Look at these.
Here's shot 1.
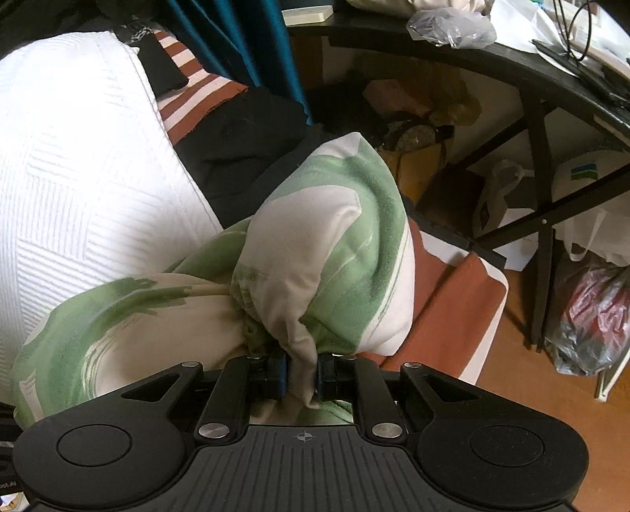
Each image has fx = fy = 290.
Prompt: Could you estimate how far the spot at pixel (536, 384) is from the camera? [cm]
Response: Depth: 60.0 centimetres.

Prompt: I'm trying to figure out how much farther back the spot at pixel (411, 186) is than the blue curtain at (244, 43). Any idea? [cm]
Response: 40.8 centimetres.

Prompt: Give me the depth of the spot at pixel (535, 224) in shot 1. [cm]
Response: The depth is 38.5 centimetres.

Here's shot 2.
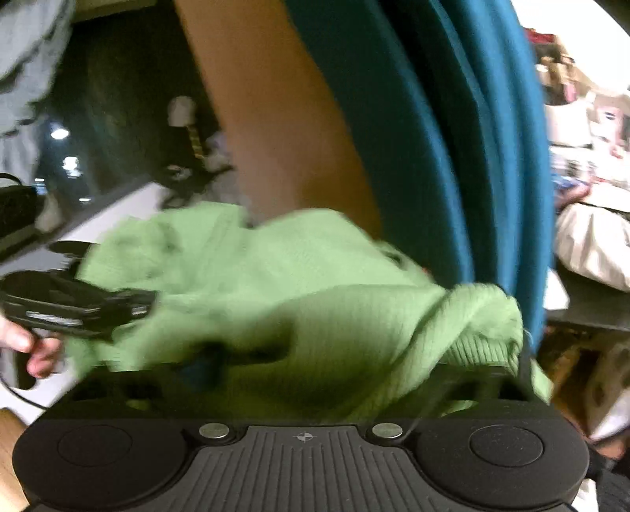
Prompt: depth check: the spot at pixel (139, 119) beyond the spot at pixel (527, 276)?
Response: Yes.

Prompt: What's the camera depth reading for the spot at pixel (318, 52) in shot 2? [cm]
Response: The spot at pixel (318, 52) in shot 2 sits about 20.3 centimetres away.

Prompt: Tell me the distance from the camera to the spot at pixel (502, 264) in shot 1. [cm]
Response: Looks like 31.4 centimetres.

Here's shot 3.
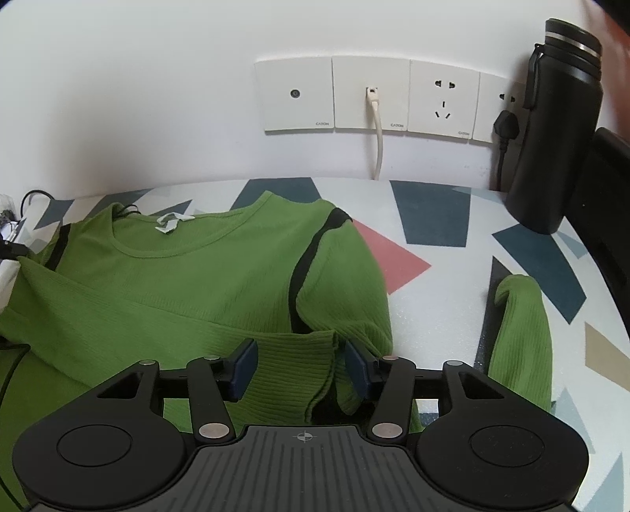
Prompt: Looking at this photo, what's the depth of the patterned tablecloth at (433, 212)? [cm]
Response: The depth is 29.0 centimetres.

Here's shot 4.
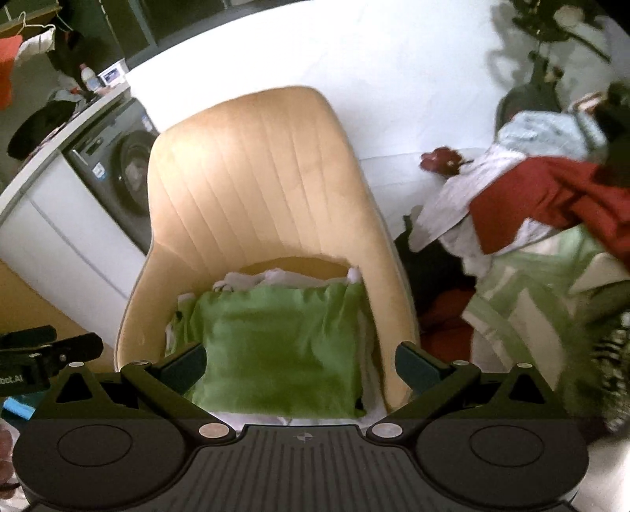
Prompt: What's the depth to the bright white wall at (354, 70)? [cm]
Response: Estimated at 118.5 centimetres.

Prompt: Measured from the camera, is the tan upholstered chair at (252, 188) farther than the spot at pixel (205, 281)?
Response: No.

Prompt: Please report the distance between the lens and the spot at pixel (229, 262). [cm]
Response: It's 66.9 centimetres away.

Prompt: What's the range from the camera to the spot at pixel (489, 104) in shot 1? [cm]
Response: It's 60.5 centimetres away.

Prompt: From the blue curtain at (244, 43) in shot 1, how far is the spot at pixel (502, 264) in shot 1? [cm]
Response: Roughly 45.1 centimetres.

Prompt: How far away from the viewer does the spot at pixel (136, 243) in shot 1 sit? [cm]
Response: About 15.9 centimetres.

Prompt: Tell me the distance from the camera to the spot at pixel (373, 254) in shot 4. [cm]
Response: Maybe 44.2 centimetres.

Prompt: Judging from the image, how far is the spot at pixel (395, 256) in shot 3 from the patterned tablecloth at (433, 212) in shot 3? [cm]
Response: It comes to 8.8 centimetres.

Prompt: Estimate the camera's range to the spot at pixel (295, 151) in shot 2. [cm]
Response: 37.0 centimetres from the camera.

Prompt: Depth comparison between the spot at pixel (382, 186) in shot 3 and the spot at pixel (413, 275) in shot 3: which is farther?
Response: That would be the spot at pixel (382, 186) in shot 3.

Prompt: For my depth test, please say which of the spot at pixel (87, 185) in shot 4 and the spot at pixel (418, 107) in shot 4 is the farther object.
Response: The spot at pixel (418, 107) in shot 4 lies farther out.

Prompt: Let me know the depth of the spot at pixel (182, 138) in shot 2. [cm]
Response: It's roughly 146.7 centimetres from the lens.

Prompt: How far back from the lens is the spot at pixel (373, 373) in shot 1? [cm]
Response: Around 8.3 centimetres.

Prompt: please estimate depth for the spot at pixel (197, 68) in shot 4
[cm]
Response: Approximately 118.3 centimetres.

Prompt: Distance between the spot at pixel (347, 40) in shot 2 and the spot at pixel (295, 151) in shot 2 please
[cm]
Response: Best guess: 20.2 centimetres.

